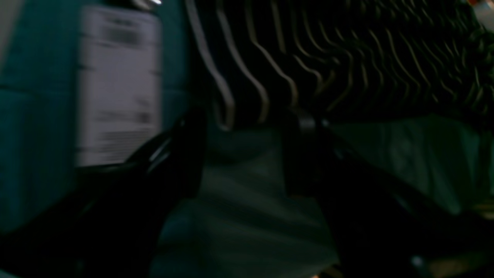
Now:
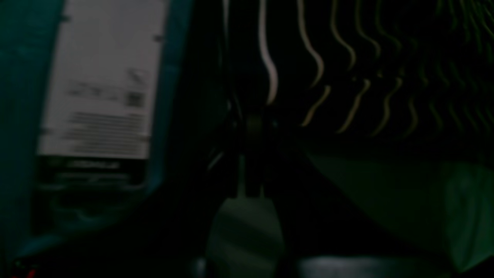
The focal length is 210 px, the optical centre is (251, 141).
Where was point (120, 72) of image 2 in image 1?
[129, 100]
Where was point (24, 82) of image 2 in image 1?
[55, 117]
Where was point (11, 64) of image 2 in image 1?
[44, 105]
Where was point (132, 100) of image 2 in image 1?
[143, 119]
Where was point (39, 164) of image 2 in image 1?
[81, 173]
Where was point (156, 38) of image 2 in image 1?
[151, 72]
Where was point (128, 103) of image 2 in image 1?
[140, 121]
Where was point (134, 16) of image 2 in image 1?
[133, 58]
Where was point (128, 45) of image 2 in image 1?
[132, 79]
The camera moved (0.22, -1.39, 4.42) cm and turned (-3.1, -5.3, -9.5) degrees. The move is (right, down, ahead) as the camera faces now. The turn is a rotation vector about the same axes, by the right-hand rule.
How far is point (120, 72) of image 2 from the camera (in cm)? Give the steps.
Same point in image 1: (129, 100)
Lens distortion: small
With the camera's turn undone = (129, 100) rotated by (3.1, 5.3, 9.5) degrees = (161, 73)
Disparity in x = 161 - 120 = 41 px
Pixels from centre = 161 - 251 = -90 px
Depth = (focal length × move right - pixels from centre × move ahead) / disparity = (210 × 0.22 - (-90) × 4.42) / 41 = (46.2 - (-397.8)) / 41 = 444 / 41 = 10.8 cm
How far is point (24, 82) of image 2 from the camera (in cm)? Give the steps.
Same point in image 1: (55, 117)
Lens distortion: too large to triangulate
Depth by eye ≈ 10.2 cm
